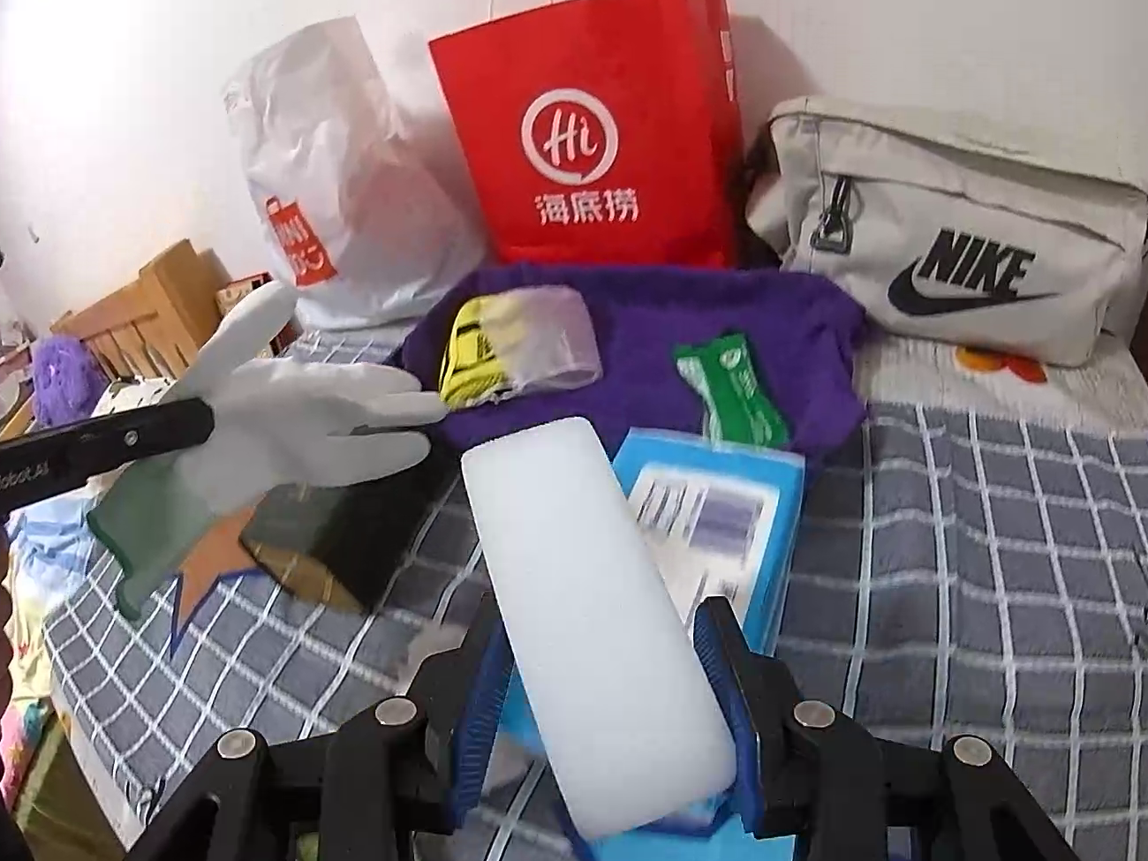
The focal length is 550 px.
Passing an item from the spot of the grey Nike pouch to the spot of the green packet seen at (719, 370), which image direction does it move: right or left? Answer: left
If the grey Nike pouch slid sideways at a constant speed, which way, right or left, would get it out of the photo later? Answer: left
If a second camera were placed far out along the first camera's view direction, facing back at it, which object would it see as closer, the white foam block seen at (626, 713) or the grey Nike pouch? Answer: the grey Nike pouch
